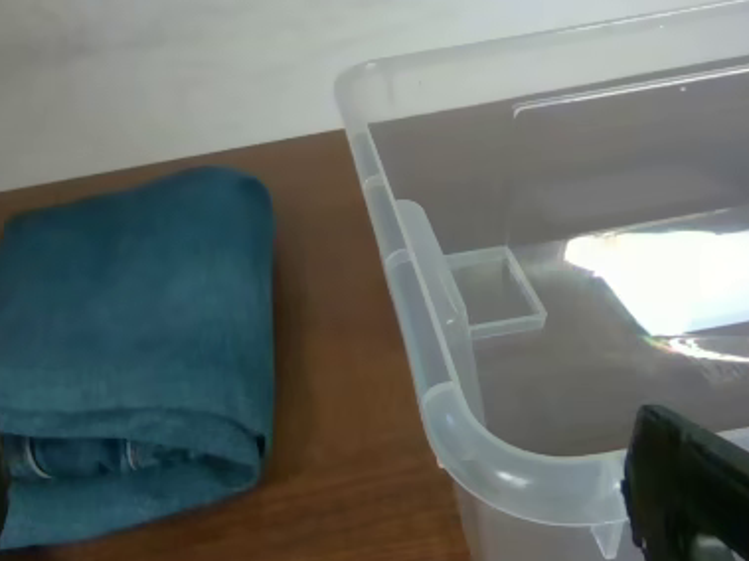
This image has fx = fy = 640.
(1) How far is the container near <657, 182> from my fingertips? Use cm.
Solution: Around 36.6 centimetres, I'd say.
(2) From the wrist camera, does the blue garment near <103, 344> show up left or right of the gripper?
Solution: Left, that's it.
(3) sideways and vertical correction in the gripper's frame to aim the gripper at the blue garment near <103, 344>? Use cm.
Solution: It's 10.8 centimetres to the left and 12.4 centimetres down in the gripper's frame.
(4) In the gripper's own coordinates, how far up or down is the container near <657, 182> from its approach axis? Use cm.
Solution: In the gripper's own frame, the vertical correction needed to align with the container near <657, 182> is 8.1 centimetres down.
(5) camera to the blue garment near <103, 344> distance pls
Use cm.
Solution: 31.7 centimetres.
